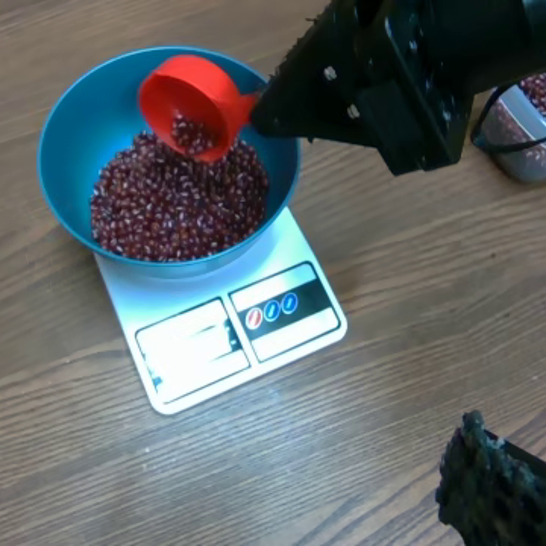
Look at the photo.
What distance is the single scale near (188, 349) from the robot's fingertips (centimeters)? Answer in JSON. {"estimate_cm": 26}
